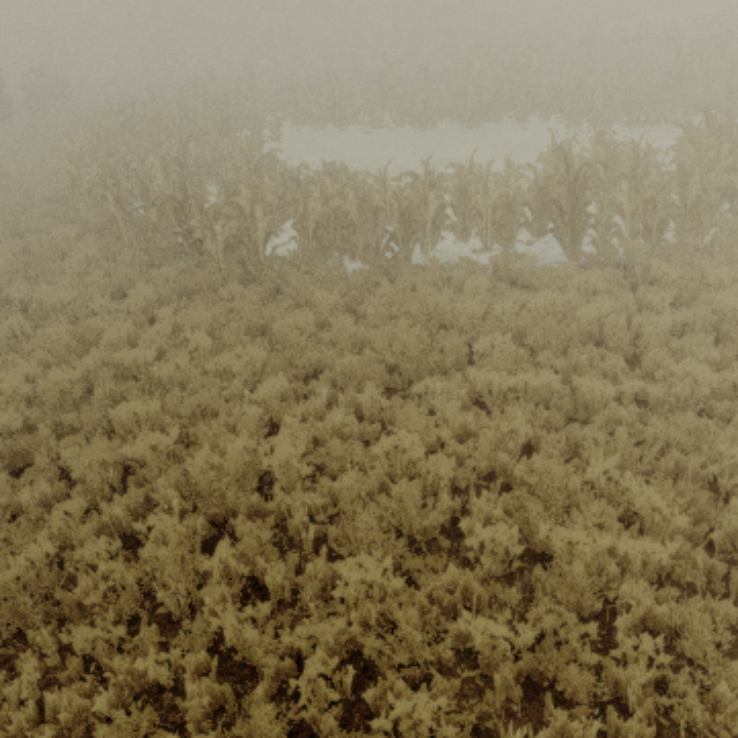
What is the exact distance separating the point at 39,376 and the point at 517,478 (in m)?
7.05

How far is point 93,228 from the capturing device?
16453mm

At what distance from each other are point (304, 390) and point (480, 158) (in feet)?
50.5

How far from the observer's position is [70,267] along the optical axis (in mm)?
14689

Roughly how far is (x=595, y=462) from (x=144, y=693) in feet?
15.5

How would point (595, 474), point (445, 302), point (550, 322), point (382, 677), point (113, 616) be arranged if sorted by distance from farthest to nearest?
point (445, 302) > point (550, 322) > point (595, 474) > point (113, 616) > point (382, 677)

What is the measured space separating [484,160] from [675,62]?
7376 mm

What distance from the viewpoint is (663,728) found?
4.81 m

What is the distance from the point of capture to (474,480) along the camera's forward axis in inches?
289

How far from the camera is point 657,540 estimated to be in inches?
239

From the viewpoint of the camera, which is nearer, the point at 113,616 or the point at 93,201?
the point at 113,616

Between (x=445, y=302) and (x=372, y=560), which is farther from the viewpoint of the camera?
(x=445, y=302)

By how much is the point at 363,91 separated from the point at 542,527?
27.7 metres

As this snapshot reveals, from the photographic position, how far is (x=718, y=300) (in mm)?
9151

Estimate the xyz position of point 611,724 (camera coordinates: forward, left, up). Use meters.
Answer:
(4.72, -1.77, -2.59)

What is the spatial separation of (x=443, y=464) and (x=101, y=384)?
16.9ft

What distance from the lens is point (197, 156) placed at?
2069 centimetres

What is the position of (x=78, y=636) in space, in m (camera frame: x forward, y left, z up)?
(5.52, 2.41, -2.23)

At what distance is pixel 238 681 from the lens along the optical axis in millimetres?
5569

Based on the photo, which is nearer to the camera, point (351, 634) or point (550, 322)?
point (351, 634)

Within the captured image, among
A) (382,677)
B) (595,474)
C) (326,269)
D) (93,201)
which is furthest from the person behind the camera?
(93,201)
